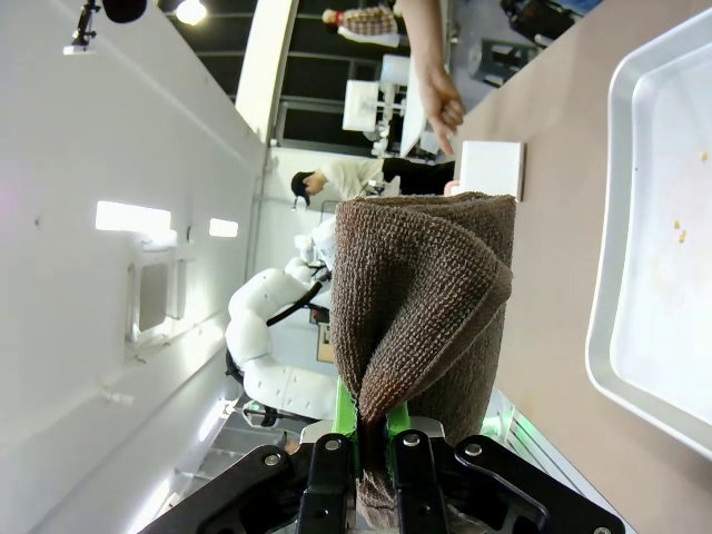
In the comparison between the towel at pixel (428,302) and point (95,309), the closer to the camera is the towel at pixel (428,302).
The scene depth at point (159,240) is 2.94 m.
The Euclidean distance from point (7,325) to the towel at pixel (428,302) measures 2.05 m.
Point (95,309) and point (159,240) sit about 0.95 m from each other.
The Euclidean distance from point (77,488) to point (39,116) measures 2.08 m.
The picture puts point (45,461) at a depth of 1.53 m.
From the camera, point (77,488) is more distant than point (39,116) by 0.35 m.
